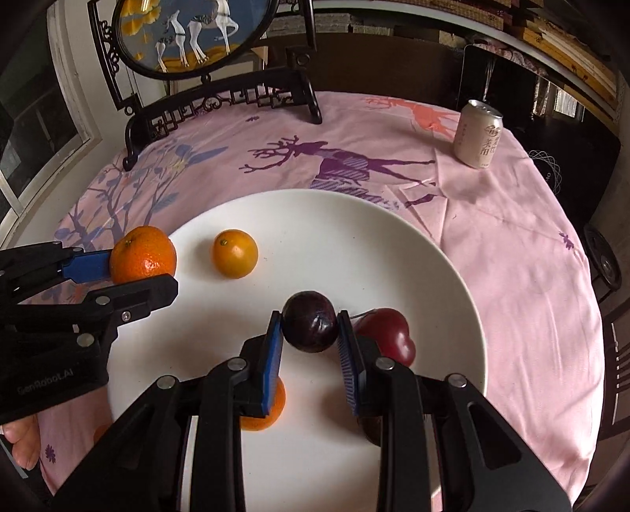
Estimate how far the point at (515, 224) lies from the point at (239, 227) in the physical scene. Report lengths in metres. Roughly 0.283m.
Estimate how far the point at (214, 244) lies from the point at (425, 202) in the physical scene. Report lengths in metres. Roughly 0.193m.
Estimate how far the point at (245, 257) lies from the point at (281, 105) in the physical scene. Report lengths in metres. Roughly 0.366m.
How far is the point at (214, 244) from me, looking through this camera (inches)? Roughly 6.3in.
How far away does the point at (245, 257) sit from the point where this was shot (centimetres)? Roughly 16.3cm.
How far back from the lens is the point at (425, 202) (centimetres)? Roughly 21.5cm.
